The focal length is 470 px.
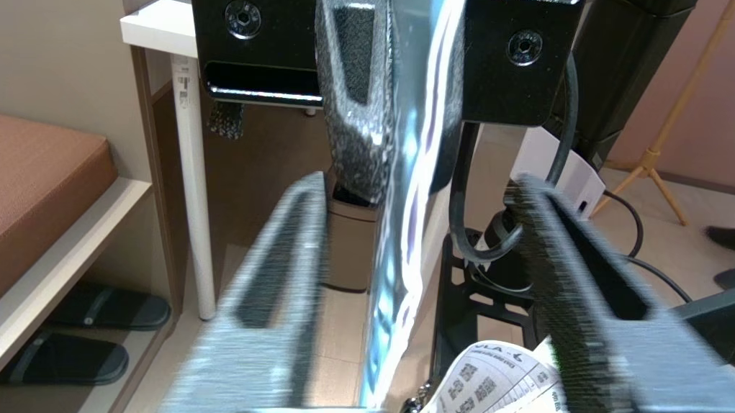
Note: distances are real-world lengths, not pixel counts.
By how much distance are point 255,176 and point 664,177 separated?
180.0 centimetres

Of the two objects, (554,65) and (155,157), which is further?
(155,157)

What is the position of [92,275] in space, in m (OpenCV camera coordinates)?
(-0.595, 0.150, 1.033)

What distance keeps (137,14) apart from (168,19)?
1.67 inches

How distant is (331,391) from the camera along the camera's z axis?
1044 millimetres

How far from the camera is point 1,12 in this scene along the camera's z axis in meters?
0.689

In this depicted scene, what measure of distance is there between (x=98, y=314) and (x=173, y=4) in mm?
638

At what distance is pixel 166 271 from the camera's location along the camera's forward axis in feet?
3.301

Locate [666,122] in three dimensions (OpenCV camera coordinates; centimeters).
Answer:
(123.9, -34.7, 189.5)

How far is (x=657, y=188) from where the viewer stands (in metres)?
2.035

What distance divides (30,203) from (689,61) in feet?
6.937

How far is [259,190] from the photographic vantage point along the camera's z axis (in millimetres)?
1535

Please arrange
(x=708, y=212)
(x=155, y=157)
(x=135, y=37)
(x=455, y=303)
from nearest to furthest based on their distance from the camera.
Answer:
(x=455, y=303)
(x=135, y=37)
(x=155, y=157)
(x=708, y=212)

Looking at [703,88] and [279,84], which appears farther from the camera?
[703,88]

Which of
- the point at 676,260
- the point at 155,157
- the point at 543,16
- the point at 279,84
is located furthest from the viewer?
the point at 676,260

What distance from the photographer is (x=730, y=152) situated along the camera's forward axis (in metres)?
1.977

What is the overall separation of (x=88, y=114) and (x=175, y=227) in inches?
12.30

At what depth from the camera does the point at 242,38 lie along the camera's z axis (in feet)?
0.479

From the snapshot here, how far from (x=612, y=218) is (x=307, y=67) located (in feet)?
6.235

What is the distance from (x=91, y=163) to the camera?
2.486 feet

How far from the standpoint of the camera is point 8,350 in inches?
22.70

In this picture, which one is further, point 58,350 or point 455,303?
point 58,350

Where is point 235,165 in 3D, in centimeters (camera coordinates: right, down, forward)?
(-45.2, -14.2, 162.0)
